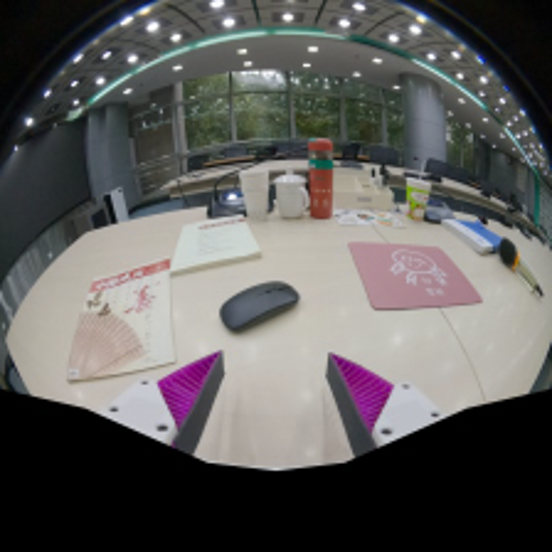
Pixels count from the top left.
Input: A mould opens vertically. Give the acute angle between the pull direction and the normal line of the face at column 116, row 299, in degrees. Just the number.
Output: 0
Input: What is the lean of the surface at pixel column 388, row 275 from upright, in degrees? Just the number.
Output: 89
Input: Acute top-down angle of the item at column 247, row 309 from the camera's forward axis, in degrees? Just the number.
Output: 64
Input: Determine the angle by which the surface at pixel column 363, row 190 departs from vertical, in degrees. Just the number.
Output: 66
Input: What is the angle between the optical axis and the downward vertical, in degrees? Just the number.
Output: 55
